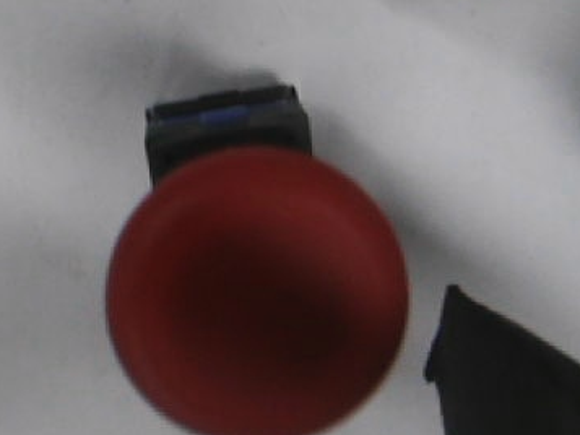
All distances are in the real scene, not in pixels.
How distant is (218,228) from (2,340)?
100 mm

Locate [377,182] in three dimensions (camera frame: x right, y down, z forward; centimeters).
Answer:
(1.9, -0.8, 17.8)

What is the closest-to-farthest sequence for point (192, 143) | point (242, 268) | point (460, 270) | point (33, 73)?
point (242, 268)
point (192, 143)
point (33, 73)
point (460, 270)

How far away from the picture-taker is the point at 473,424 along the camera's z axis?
11.4cm

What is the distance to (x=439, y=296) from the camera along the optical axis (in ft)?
0.612

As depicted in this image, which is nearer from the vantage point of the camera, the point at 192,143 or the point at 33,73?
the point at 192,143

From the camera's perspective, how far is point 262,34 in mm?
167

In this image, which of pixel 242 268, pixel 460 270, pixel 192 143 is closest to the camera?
pixel 242 268

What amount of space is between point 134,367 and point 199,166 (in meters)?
0.027

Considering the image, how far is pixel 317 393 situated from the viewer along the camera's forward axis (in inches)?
4.12

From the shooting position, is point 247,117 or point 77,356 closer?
point 247,117

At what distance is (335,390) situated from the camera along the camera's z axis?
105mm

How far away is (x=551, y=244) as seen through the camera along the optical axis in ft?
0.611

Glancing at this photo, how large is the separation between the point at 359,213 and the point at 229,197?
16 mm

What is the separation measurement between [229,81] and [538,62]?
0.215 ft

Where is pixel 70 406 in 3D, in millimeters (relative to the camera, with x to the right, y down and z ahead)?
(-51, 44, 183)

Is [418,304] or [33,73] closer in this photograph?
[33,73]

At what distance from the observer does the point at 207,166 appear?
0.322ft

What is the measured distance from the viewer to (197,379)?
0.336ft

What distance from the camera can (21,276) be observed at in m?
0.174

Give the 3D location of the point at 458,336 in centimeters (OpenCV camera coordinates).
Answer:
(2.4, 1.7, 12.0)

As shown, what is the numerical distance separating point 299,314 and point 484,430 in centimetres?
3.0

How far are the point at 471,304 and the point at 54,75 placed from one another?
9.7cm
